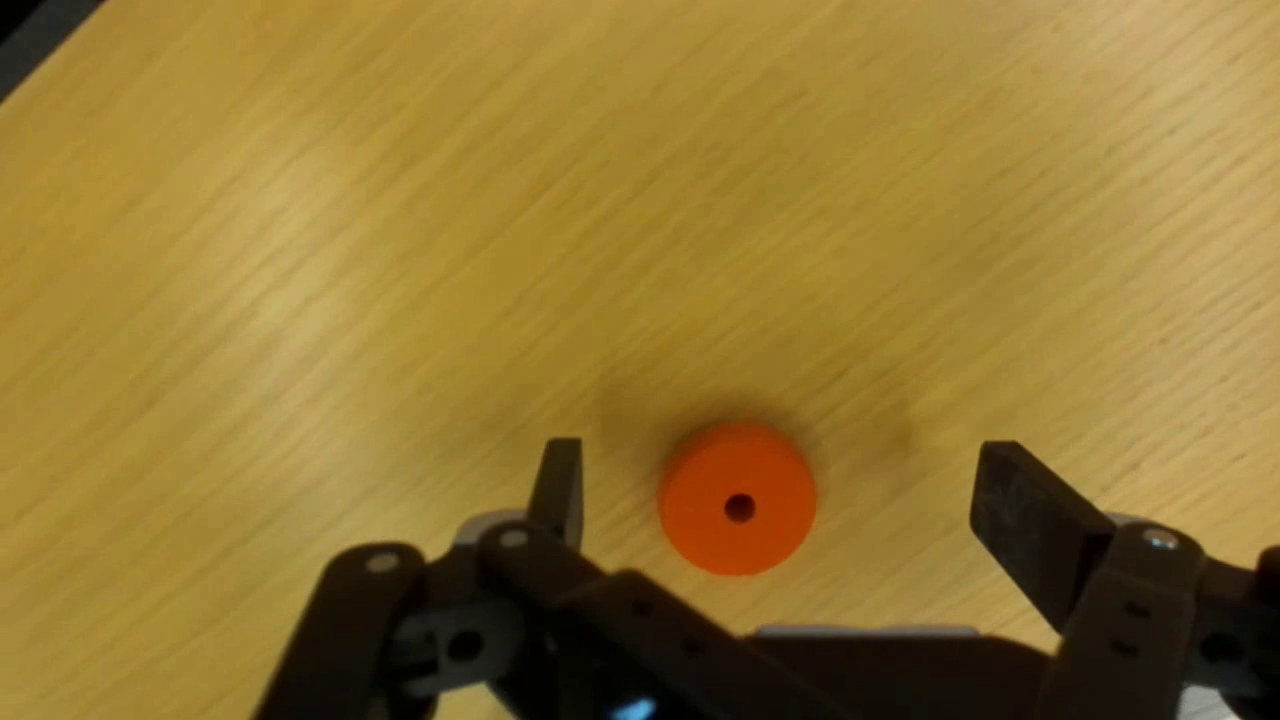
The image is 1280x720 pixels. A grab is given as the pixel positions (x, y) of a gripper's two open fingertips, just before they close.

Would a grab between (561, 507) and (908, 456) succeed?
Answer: Yes

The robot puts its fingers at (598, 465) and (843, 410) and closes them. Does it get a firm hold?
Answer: No

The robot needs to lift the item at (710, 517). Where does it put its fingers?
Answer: [[617, 524], [855, 462]]

